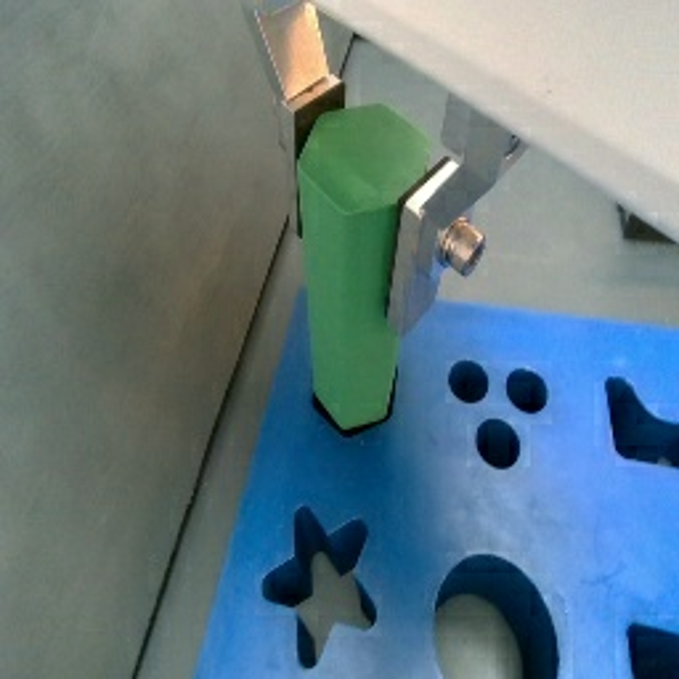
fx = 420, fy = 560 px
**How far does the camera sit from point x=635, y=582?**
Maybe 15.2 cm.

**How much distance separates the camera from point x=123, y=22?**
It's roughly 27.3 cm from the lens.

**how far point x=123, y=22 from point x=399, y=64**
28.0 cm or so.

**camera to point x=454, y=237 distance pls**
Depth: 11.4 cm.

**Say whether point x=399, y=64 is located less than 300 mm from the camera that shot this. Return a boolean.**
false

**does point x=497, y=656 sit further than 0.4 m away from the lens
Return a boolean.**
false

